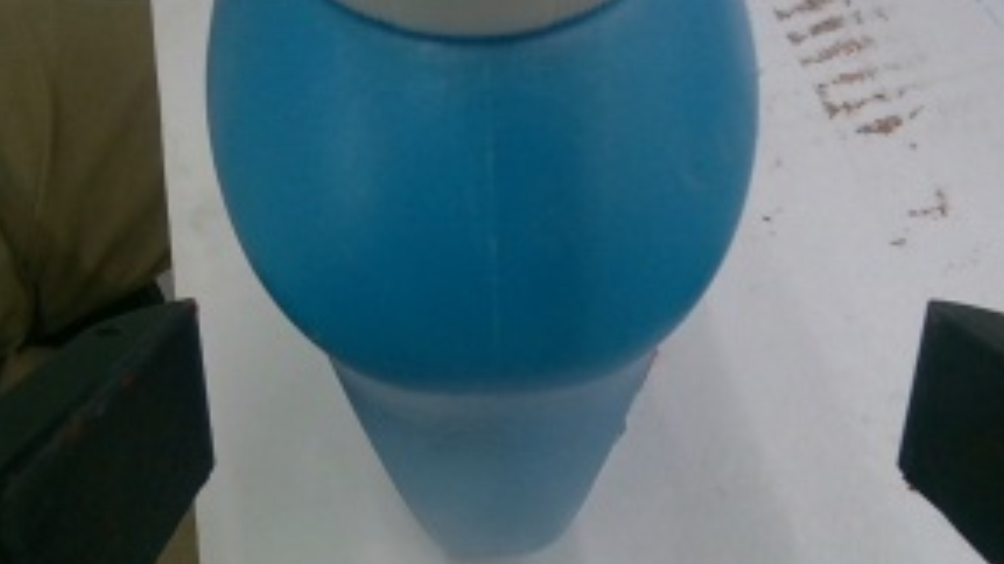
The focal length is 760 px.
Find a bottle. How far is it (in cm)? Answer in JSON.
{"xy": [484, 54], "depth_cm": 5.4}
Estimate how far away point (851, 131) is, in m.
0.259
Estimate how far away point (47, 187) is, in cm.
38.7
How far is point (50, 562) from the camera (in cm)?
6.2
